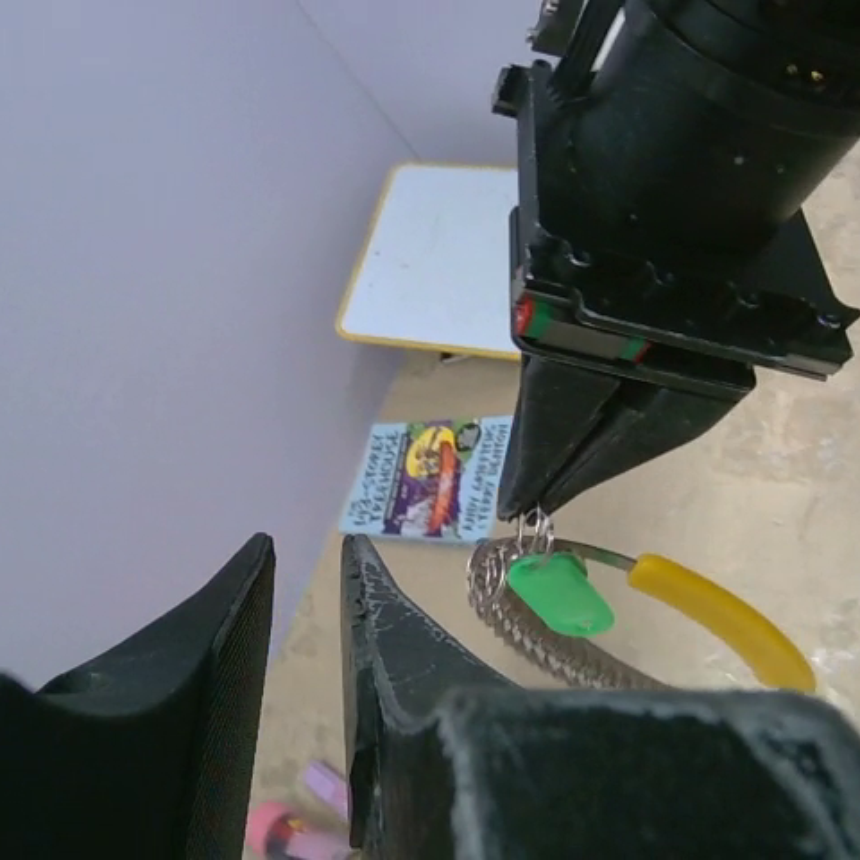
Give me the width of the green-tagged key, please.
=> around 2.1 cm
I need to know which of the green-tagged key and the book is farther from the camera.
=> the book
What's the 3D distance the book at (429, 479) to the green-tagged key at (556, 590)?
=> around 47.4 cm
